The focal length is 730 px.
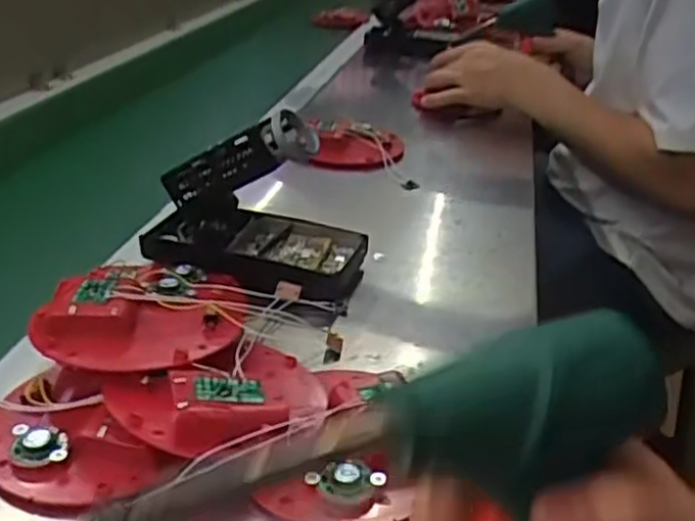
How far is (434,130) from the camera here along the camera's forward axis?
899 millimetres

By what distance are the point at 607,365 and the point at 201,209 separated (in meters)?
0.427

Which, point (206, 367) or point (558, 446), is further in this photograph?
point (206, 367)

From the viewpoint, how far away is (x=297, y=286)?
53.1 centimetres

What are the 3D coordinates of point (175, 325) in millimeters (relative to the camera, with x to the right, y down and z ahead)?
(-103, 39, 437)

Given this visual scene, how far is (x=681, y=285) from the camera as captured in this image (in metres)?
0.908

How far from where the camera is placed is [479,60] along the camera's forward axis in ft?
3.036

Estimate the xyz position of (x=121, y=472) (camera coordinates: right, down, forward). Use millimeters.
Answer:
(-115, 108, 371)

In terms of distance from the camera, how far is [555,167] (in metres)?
1.004

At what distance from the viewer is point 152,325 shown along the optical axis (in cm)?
43.7

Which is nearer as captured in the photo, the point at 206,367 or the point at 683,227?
the point at 206,367

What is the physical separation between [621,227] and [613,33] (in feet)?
0.788

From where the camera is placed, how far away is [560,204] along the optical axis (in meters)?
0.954

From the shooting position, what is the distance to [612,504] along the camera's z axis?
0.722ft

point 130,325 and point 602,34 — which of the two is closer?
point 130,325

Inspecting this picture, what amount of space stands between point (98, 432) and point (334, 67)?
867mm

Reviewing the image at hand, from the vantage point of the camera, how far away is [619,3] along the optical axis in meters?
0.839

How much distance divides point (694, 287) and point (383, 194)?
0.407m

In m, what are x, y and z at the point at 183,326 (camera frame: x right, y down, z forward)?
(-0.098, 0.040, 0.437)

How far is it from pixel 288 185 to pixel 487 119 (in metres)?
0.291

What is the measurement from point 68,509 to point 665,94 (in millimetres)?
669

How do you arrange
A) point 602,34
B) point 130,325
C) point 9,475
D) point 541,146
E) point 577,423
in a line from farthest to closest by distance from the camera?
1. point 541,146
2. point 602,34
3. point 130,325
4. point 9,475
5. point 577,423

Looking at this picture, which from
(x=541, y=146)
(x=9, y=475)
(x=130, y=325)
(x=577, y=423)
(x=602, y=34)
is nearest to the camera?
(x=577, y=423)
